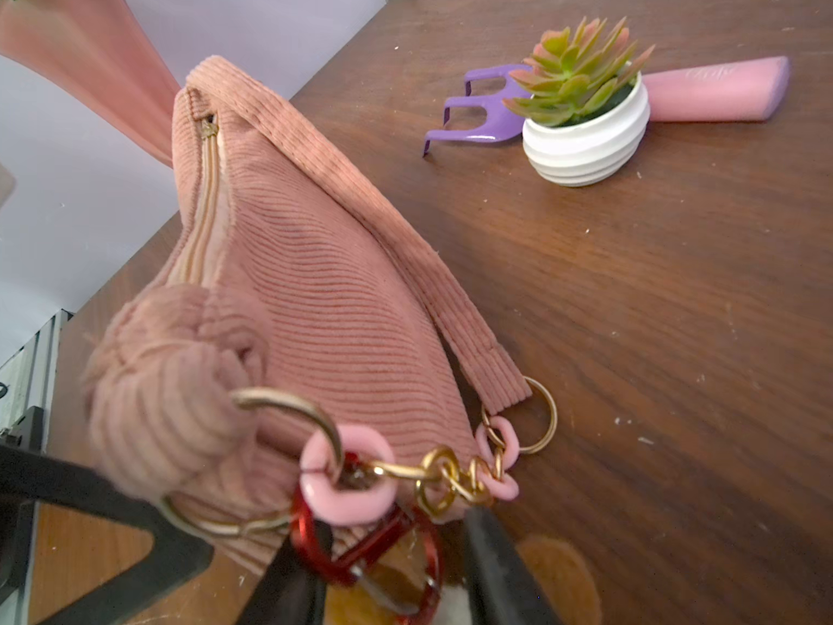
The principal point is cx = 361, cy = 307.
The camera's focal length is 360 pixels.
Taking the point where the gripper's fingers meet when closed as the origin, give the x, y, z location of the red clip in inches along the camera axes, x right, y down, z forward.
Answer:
-0.5, 0.0, -0.7
